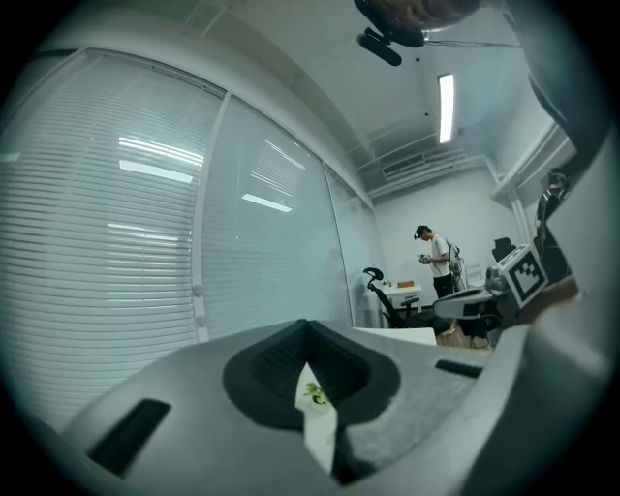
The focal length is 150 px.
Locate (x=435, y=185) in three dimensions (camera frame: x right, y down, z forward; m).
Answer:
(2.825, -1.415, 2.561)

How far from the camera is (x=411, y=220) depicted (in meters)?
2.810

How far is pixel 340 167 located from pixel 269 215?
5.258 ft

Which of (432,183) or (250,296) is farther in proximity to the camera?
(432,183)

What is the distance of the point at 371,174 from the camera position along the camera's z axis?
2889mm

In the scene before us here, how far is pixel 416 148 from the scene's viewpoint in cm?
227.8

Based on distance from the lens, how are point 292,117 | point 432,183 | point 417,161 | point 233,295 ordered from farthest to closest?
point 432,183, point 417,161, point 292,117, point 233,295

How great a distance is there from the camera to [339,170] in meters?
1.782

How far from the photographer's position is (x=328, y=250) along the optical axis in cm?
111.9

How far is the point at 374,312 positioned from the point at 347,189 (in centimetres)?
169.7

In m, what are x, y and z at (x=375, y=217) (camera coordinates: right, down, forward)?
(1.457, -0.685, 3.087)

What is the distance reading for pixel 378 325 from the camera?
183.5cm

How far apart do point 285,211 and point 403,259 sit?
292.9cm

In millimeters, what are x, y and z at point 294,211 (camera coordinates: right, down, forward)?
(-103, -227, 893)

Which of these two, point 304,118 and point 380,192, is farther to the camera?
point 380,192

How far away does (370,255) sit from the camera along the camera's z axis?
2040 millimetres

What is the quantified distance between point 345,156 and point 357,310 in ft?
7.880

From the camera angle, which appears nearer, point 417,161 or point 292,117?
point 292,117

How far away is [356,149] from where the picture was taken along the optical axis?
2.385 meters

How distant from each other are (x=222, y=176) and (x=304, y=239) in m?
0.570

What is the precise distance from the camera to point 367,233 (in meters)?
2.166

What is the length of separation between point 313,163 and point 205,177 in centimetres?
105.2

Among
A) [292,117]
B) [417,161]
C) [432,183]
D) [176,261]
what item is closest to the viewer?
[176,261]
